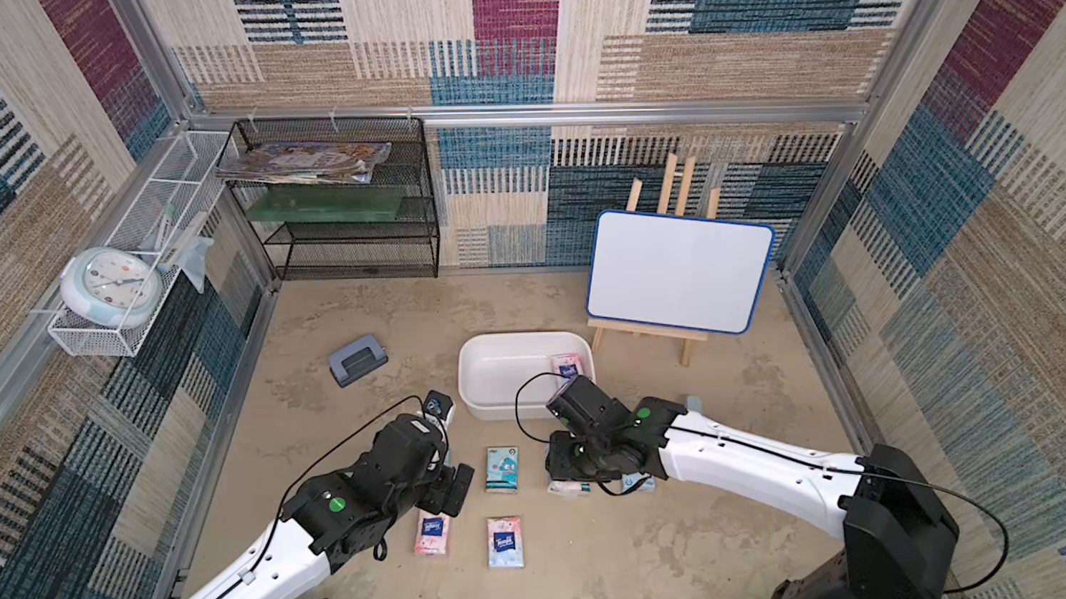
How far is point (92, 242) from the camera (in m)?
0.728
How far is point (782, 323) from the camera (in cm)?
114.2
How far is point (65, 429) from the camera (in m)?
0.697
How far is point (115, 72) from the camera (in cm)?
79.5
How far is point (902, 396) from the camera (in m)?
0.928
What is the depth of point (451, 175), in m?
1.080
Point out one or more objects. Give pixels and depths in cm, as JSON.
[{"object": "black wire mesh shelf", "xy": [330, 197], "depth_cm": 109.3}, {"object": "colourful magazine on shelf", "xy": [326, 162], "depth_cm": 87.2}, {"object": "white round clock", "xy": [116, 287], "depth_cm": 68.4}, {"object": "blue framed whiteboard", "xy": [642, 267], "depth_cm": 95.4}, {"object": "green board on shelf", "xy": [271, 202], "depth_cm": 103.1}]
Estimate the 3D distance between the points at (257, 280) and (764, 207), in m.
1.123
